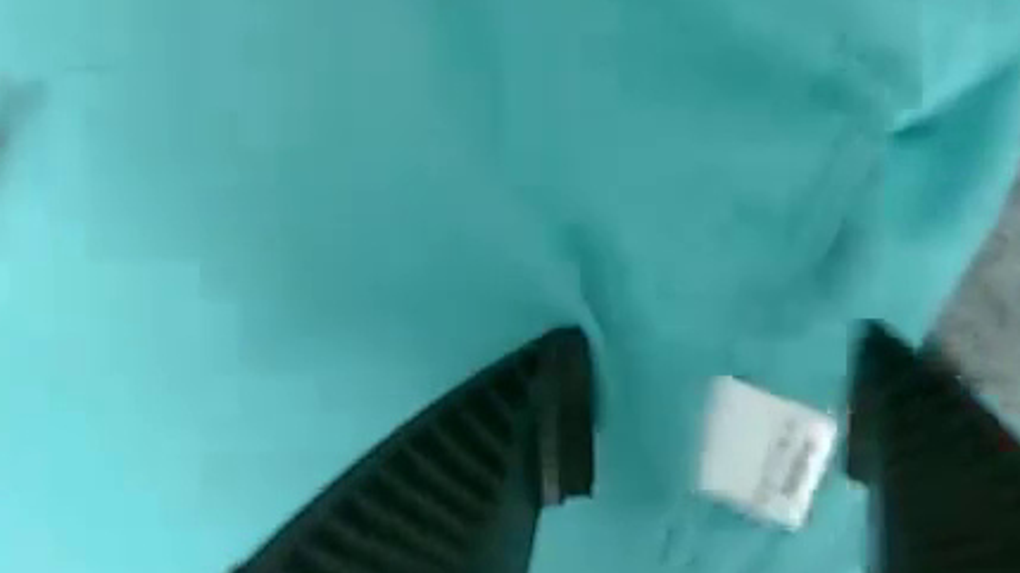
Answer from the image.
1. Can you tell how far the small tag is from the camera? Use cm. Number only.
13.4
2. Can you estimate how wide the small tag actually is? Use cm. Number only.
1.6
